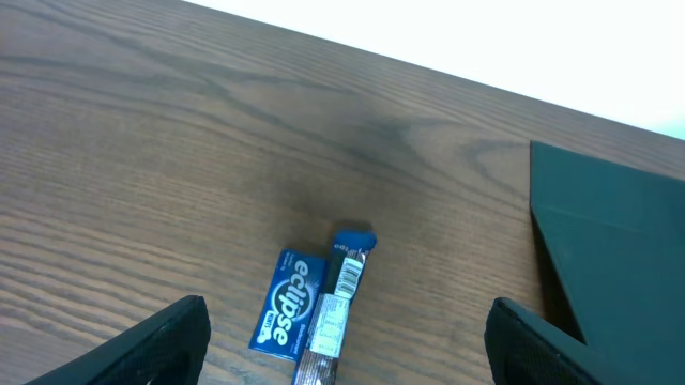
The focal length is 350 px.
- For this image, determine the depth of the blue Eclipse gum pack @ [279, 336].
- 24.9 cm
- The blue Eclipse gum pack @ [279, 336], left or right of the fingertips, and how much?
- Left by 4.7 cm
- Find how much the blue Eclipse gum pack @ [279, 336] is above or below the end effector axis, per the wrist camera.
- Down by 13.0 cm
